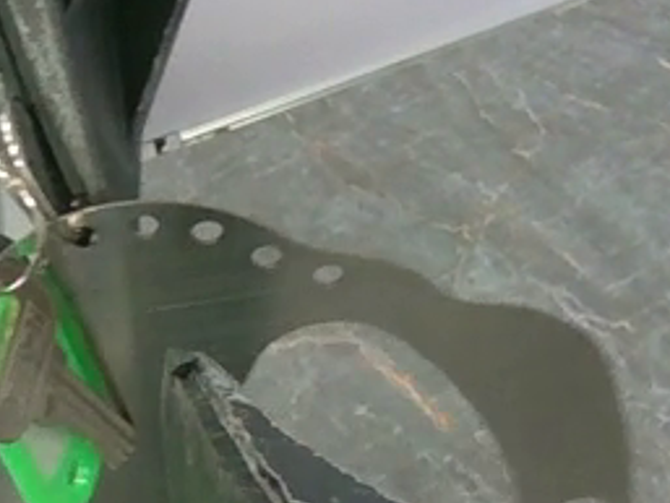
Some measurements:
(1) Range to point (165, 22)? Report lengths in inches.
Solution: 8.2 in
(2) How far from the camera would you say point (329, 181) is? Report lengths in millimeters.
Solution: 701 mm
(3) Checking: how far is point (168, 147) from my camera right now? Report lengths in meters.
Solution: 0.765 m
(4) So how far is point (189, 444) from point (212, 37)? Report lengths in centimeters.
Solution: 72.9 cm
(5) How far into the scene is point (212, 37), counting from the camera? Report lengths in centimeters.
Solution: 82.1 cm
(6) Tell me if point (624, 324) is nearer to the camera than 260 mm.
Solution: no
